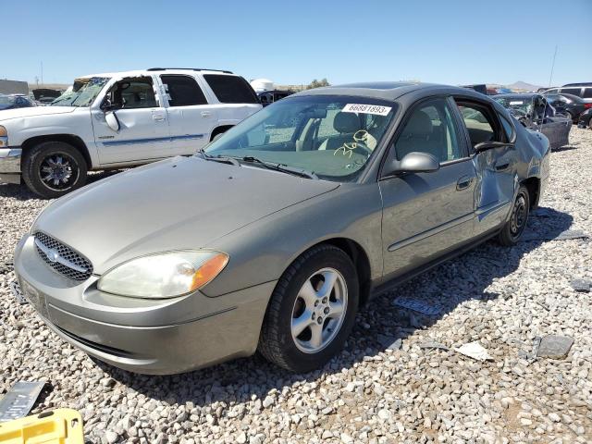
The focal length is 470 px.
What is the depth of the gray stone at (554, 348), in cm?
310.2
